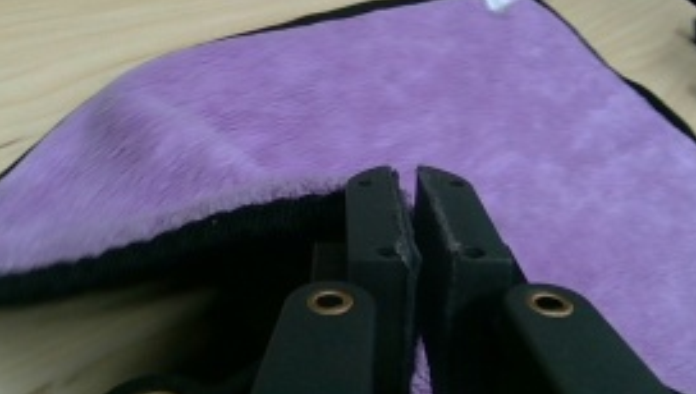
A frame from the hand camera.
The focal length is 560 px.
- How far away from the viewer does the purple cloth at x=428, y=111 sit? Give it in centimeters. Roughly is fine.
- Approximately 27 centimeters.
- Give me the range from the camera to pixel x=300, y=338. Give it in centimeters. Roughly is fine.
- Approximately 7 centimeters.
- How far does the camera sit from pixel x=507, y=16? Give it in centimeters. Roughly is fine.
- Approximately 35 centimeters.
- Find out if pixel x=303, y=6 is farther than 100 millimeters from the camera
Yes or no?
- Yes.
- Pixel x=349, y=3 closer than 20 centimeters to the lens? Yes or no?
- No.
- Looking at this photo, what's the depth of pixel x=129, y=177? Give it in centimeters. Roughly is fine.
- Approximately 18 centimeters.
